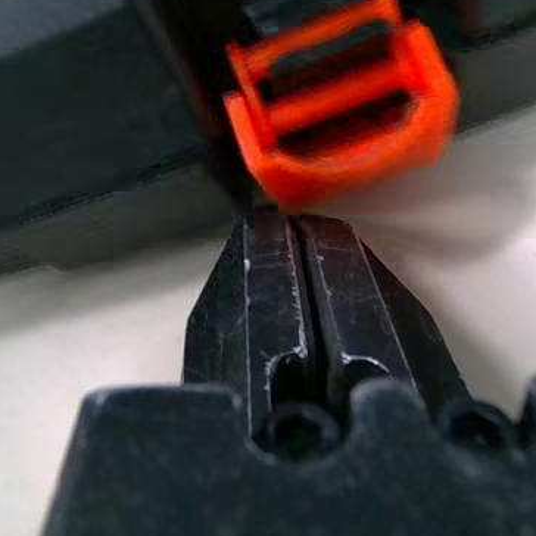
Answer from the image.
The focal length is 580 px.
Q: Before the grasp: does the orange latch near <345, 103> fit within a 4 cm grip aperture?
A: yes
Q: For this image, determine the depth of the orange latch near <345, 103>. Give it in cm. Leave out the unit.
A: 7.8
